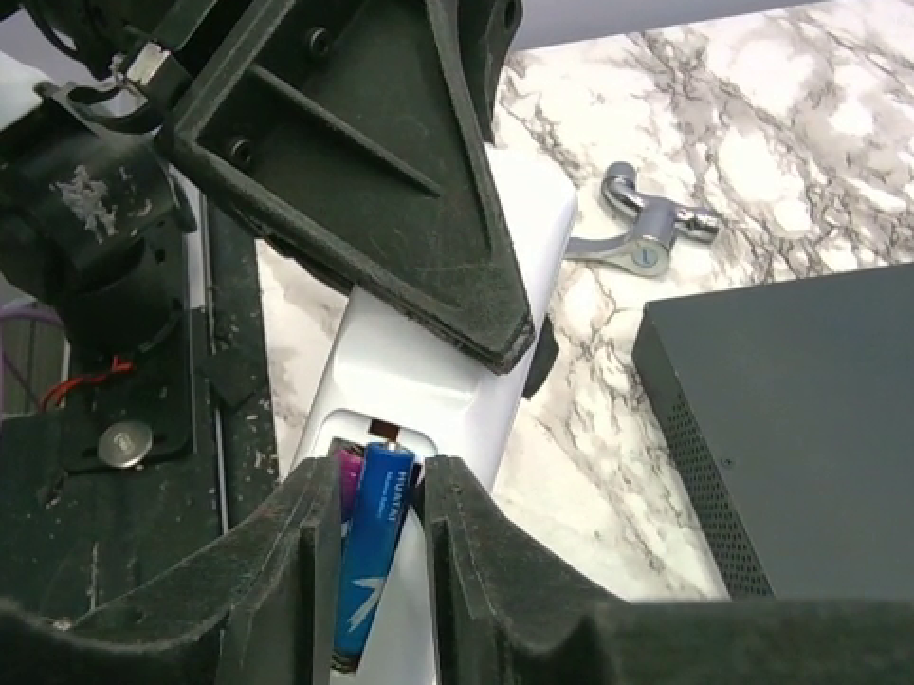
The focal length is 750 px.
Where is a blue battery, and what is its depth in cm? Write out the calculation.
Location: (382, 501)
Opposite edges: (347, 668), (394, 443)
Apparent size = sqrt((394 - 347)^2 + (668 - 443)^2) = 230 px
Physical size: about 4.6 cm
Distance = focal length * physical size / apparent size = 750 * 4.6 / 230 = 15.0 cm
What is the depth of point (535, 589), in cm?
8.1
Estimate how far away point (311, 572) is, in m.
0.11
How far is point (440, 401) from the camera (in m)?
0.15
